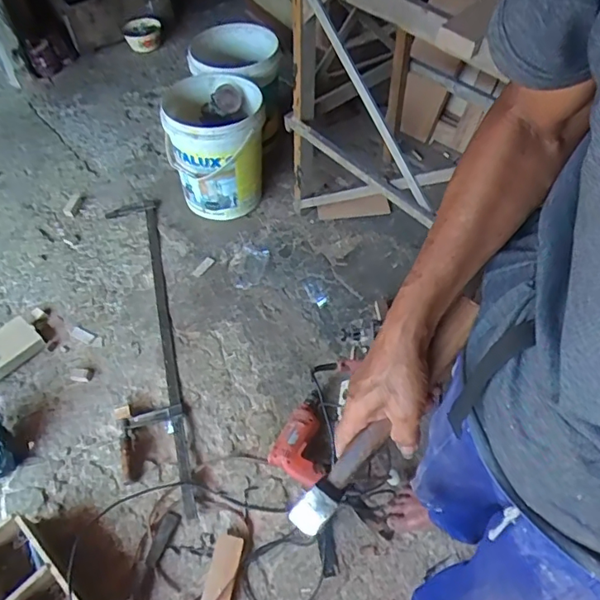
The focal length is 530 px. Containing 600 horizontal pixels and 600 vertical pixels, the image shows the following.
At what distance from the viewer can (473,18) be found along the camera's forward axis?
0.880 metres

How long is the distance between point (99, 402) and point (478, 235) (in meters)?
1.185

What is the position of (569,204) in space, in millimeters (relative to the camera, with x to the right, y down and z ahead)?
(188, -66, 368)

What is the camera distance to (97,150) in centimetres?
197.9

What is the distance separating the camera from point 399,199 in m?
1.282

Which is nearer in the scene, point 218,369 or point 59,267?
point 218,369

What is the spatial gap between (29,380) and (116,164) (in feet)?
2.874

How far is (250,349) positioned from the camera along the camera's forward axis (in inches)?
57.22

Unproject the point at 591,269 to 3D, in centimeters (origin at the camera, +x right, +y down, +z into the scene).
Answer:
(16.0, -1.7, 29.1)

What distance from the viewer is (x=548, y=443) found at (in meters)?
0.375

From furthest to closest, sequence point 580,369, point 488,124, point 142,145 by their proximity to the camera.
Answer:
1. point 142,145
2. point 488,124
3. point 580,369

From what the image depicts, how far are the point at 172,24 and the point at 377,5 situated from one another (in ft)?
5.551

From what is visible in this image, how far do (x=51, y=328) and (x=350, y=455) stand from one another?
1.264 meters

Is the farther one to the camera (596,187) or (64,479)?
(64,479)

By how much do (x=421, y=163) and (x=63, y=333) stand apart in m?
1.294

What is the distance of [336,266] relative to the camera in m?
1.619

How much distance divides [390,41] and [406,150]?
14.96 inches

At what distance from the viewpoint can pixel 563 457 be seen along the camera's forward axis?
1.197 ft

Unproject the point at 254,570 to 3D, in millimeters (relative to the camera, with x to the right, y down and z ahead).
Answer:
(-98, 577, 1131)

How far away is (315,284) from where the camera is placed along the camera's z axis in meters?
1.580

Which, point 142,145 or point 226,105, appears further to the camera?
point 142,145

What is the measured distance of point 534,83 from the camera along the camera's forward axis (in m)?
0.333

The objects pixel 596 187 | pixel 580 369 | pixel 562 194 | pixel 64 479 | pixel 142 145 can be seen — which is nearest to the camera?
pixel 596 187
